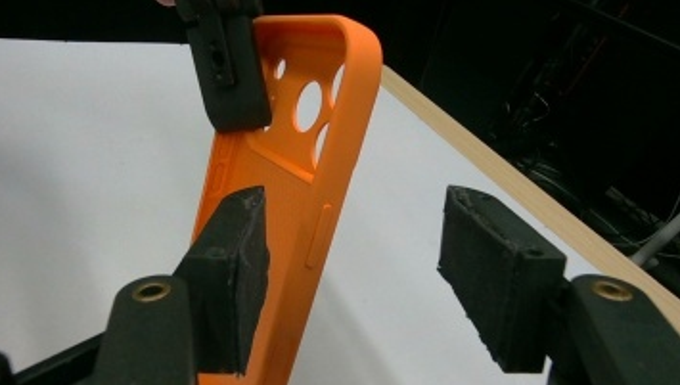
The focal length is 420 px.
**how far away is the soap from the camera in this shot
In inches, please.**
I can't spot any soap.

**Guess how far point (341, 110) is from the lens. In inches, please.**
4.3 inches, roughly.

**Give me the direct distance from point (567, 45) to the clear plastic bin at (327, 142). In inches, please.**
I can't spot any clear plastic bin.

**Compute the depth of point (353, 261) in camera coordinates. In inches, please.**
The depth is 12.4 inches.

**I'd like the distance from the camera to the case. In inches, please.**
The case sits about 5.6 inches away.

